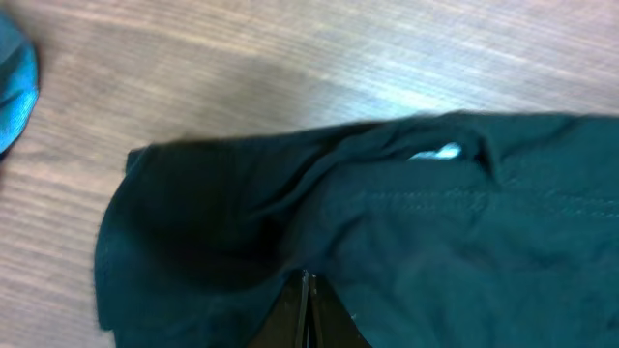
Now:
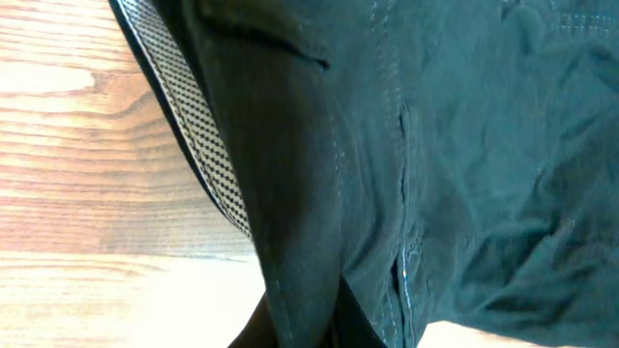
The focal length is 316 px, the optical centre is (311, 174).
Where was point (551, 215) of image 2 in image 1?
out of view
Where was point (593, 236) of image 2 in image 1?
out of view
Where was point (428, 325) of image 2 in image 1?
out of view
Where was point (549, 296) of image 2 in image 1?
out of view
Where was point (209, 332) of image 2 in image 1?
out of view
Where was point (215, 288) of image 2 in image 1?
out of view
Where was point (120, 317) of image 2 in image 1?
out of view
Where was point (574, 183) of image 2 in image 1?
out of view
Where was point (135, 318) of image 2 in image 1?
out of view
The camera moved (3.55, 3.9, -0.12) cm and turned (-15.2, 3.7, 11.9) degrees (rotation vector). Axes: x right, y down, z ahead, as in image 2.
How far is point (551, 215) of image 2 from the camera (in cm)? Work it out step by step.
In image 1: out of view, so can't triangulate
Estimated depth ≈ 24.7 cm
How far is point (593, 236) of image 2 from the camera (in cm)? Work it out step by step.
In image 1: out of view, so can't triangulate
Estimated depth ≈ 25.1 cm
